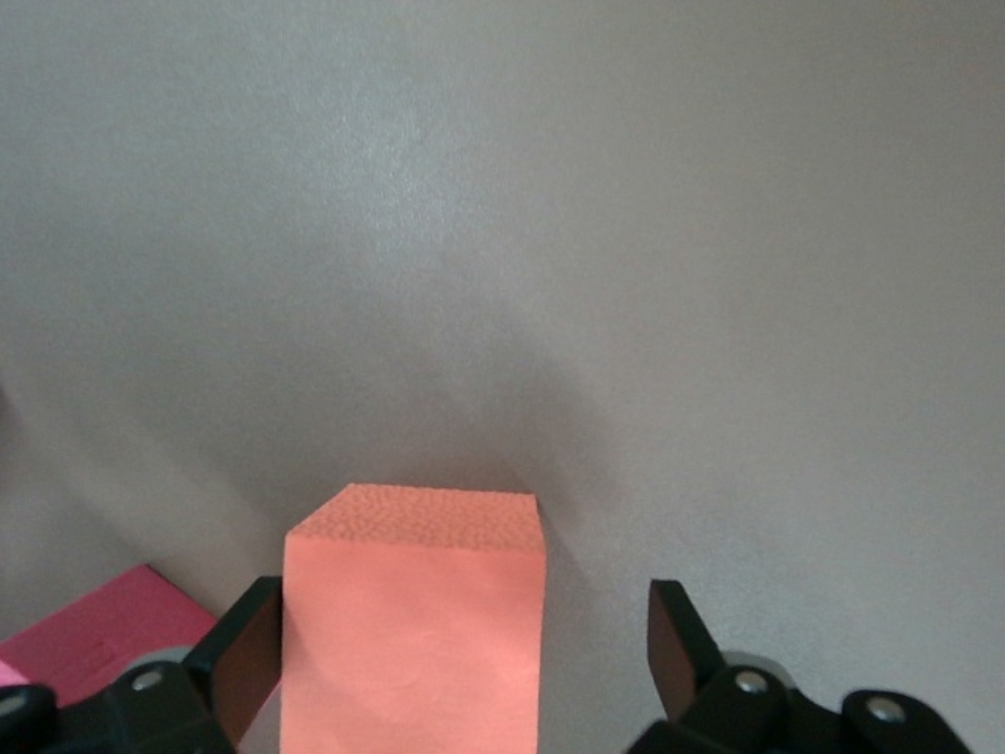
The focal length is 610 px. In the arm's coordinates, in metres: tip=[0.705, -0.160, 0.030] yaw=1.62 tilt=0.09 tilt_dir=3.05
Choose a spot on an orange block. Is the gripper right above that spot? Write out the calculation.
Orange block: pixel (416, 621)
Spot straight below the gripper: (469, 613)
Offset right in the picture ≈ -0.011 m
Offset up in the picture ≈ 0.009 m
Picture right, in the arm's axes = (cos(yaw), sin(yaw)) = (cos(1.62), sin(1.62)) = (-0.049, 0.999)
Picture up, in the arm's axes = (-sin(yaw), cos(yaw)) = (-0.999, -0.049)
Move = offset right * picture right + offset up * picture up = -0.011 * (-0.049, 0.999) + 0.009 * (-0.999, -0.049) = (-0.008, -0.011) m
Goal = tip + move = (0.705, -0.160) + (-0.008, -0.011) = (0.697, -0.171) m
Distance to move = sqrt((-0.008)^2 + (-0.011)^2) = 0.014 m
Lined up (within 0.02 m)? 0.014 < 0.02, so yes
